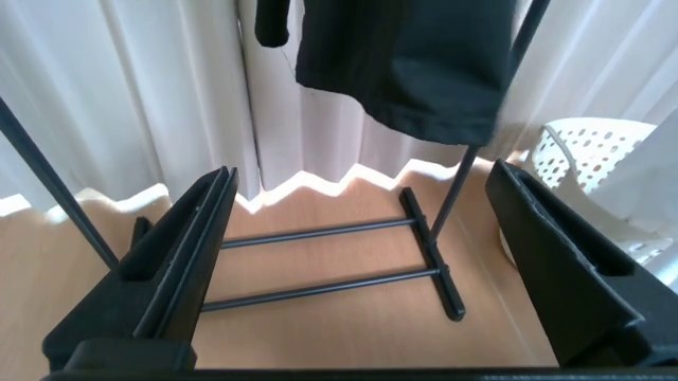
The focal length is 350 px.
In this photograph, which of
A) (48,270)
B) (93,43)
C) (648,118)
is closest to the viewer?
(93,43)

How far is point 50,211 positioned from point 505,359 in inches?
48.75

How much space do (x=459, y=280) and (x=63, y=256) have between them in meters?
1.005

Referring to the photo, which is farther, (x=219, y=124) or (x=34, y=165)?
(x=219, y=124)

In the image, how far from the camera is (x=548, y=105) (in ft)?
3.346

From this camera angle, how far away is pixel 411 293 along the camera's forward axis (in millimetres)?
856

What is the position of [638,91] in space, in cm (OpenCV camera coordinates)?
(89.3, -29.4, 102.2)

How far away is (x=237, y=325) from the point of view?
0.770 meters

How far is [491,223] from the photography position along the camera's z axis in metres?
1.036

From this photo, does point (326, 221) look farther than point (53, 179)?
Yes

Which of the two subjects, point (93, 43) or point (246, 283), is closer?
point (93, 43)

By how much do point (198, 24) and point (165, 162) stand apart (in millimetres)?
358

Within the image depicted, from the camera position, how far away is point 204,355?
2.372ft

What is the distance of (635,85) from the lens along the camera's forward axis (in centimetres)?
100.5

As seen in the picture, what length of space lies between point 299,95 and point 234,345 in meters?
0.606

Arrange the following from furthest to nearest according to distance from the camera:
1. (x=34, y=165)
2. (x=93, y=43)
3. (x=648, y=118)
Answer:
(x=648, y=118), (x=93, y=43), (x=34, y=165)

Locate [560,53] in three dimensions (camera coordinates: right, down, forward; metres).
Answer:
(0.581, -0.356, 0.893)

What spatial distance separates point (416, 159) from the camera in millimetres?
1148

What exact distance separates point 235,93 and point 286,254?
42.3 cm

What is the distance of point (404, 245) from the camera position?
95.5 centimetres

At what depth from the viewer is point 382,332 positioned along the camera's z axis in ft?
2.568

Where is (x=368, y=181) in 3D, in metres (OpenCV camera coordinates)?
(0.101, -0.029, 1.129)

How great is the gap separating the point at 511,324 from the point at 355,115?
0.644 metres
